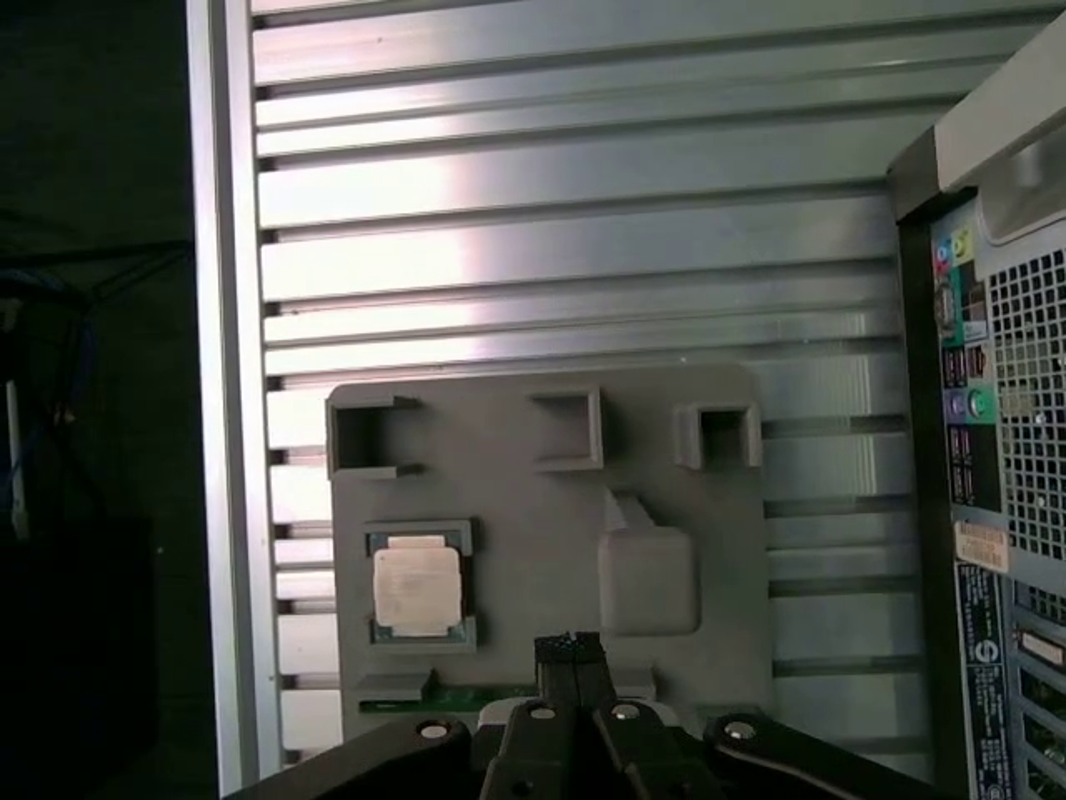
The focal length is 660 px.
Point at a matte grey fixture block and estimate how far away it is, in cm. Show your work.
Position in the image: (523, 457)
Endpoints: (335, 565), (766, 542)
Size in the image = √((766 − 335)² + (565 − 542)²) = 432 px
Real size ≈ 21.8 cm
Depth = focal length × real size / size in the image = 660 × 21.8 / 432 = 33.3 cm
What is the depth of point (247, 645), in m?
0.355
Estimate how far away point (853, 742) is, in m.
0.323
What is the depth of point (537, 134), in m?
0.346
